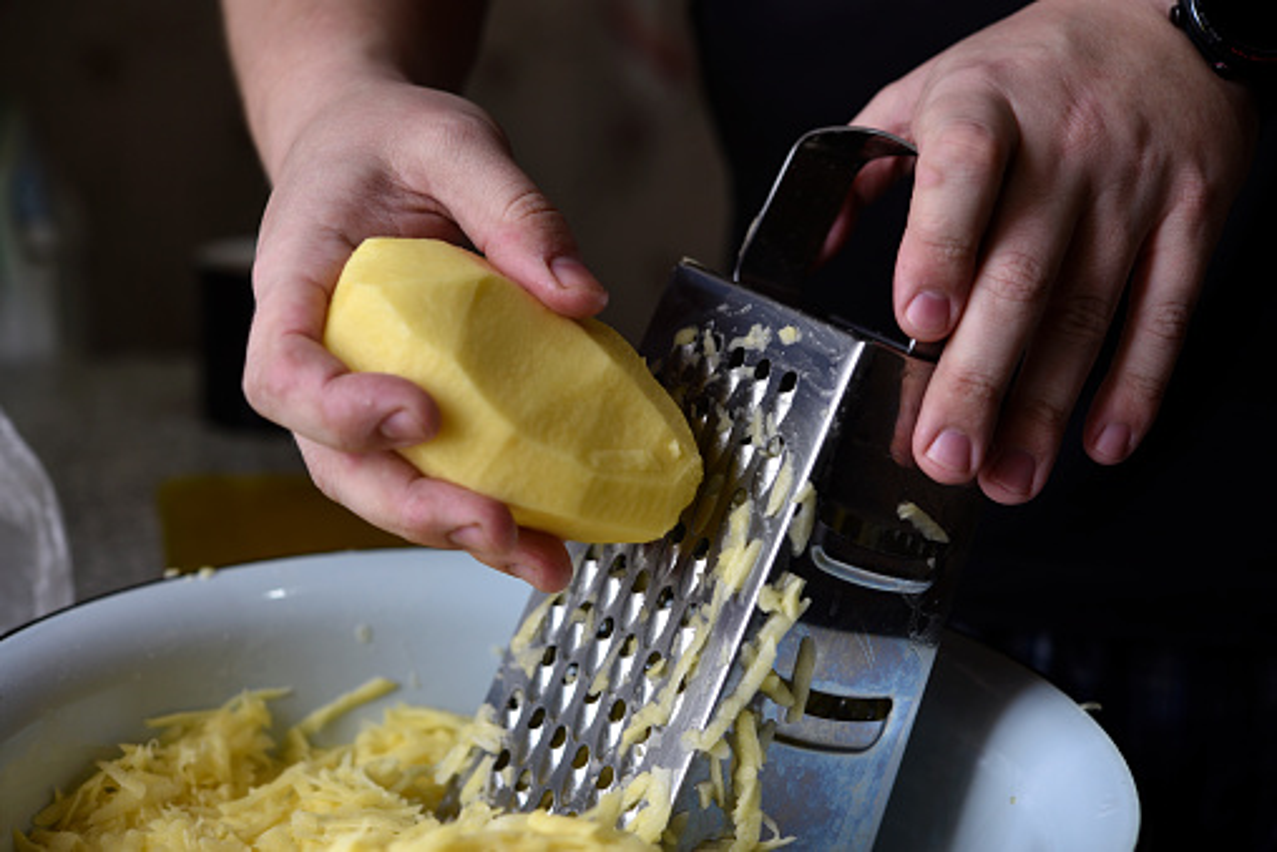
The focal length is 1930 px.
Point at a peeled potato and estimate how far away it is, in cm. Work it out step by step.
Position in the image: (516, 390)
Endpoints: (350, 265), (677, 516)
Apparent size = sqrt((677 - 350)^2 + (516 - 265)^2) = 412 px
Actual size ≈ 10.0 cm
Depth = focal length * actual size / apparent size = 1930 * 10.0 / 412 = 46.8 cm
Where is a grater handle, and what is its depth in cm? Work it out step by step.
Position in the image: (808, 207)
Endpoints: (752, 287), (860, 129)
Apparent size = sqrt((860 - 752)^2 + (287 - 129)^2) = 191 px
Actual size ≈ 5.5 cm
Depth = focal length * actual size / apparent size = 1930 * 5.5 / 191 = 55.6 cm
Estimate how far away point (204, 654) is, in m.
0.586
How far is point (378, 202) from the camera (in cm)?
52.2
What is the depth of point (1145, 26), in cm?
50.6
